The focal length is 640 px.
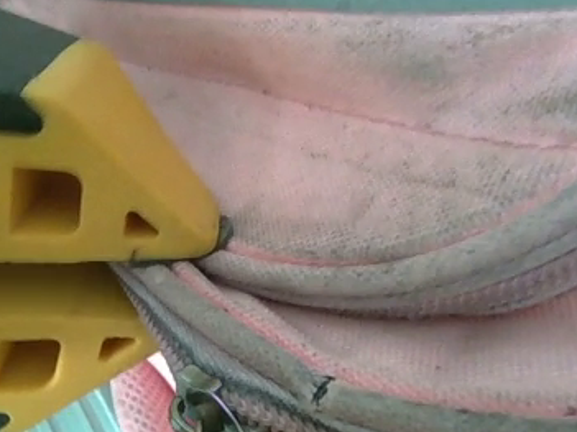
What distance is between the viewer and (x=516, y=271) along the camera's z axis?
8.4 centimetres

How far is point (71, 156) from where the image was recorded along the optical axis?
0.07 m

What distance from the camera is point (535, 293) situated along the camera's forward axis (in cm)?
8.4

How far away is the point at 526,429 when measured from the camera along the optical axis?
7.5cm

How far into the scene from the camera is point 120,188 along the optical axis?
3.10 inches

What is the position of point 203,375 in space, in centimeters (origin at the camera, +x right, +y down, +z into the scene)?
(-1.2, 2.2, 8.6)

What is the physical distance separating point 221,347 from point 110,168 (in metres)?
0.03

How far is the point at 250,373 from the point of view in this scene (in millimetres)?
80

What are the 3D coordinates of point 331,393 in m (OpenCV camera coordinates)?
(0.005, 0.022, 0.078)

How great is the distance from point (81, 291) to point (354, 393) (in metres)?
0.04

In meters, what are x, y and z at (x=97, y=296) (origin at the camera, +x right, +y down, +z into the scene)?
(-0.026, 0.011, 0.085)

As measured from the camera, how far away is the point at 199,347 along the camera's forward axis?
82 millimetres

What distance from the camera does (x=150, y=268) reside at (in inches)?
3.34

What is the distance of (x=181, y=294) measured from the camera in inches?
3.25
